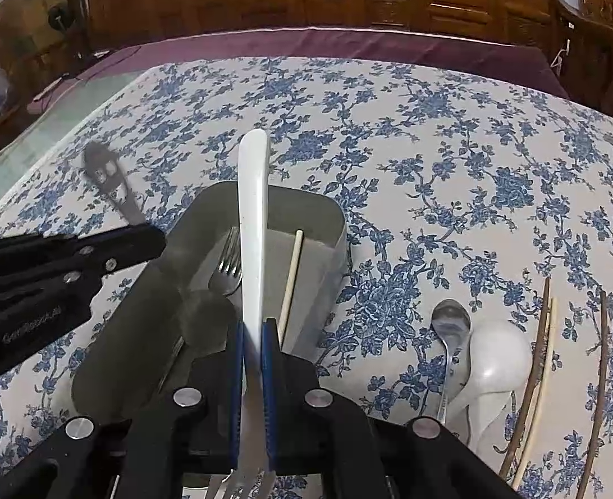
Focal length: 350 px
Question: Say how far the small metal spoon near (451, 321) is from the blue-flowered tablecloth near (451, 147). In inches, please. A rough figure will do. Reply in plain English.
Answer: The distance of the small metal spoon near (451, 321) from the blue-flowered tablecloth near (451, 147) is about 8 in.

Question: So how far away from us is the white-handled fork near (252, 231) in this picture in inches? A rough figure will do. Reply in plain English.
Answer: From the lens, the white-handled fork near (252, 231) is about 5 in away.

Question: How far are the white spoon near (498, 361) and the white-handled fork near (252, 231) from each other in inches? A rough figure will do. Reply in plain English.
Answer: The distance from the white spoon near (498, 361) to the white-handled fork near (252, 231) is 7 in.

